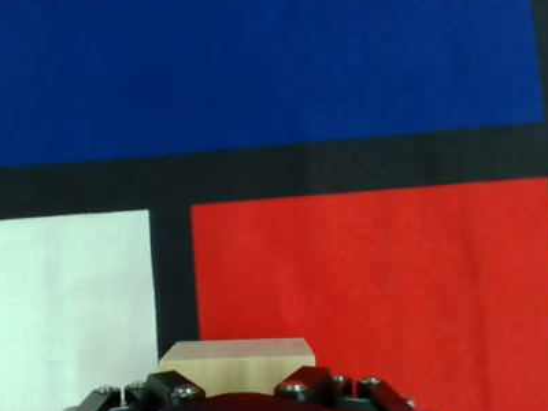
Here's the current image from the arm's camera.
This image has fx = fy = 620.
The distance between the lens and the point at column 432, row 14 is 12 in.
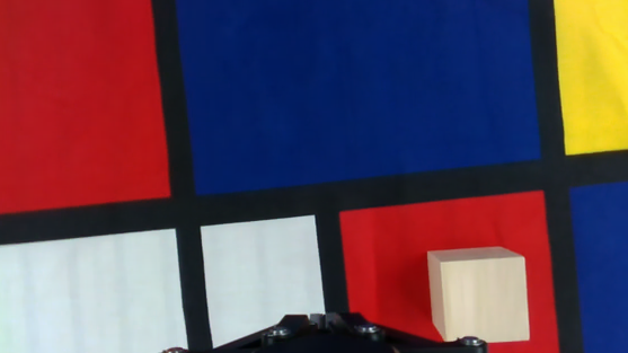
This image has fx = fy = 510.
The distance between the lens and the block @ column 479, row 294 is 15 in.
